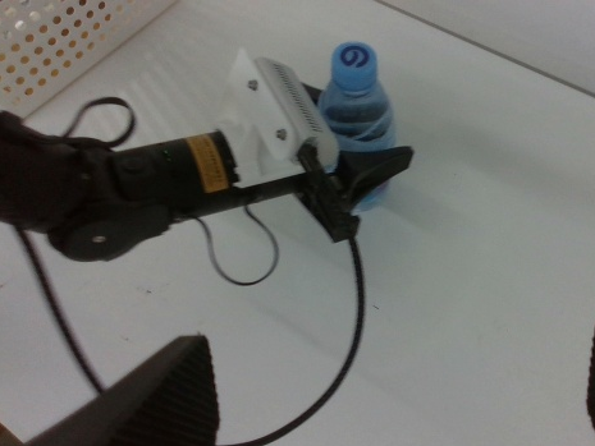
Input: Still short of the bottle after the jaws advance 40 cm straight ahead? True or false?
Output: False.
Input: Is the bottle left or right of the gripper, and by how much? A rough figure will do. Tell me briefly.
Output: Approximately 3 cm left.
Input: In camera terms, does the TCP go up or down to point at the bottle? Tell me briefly.
Output: That's a move up.
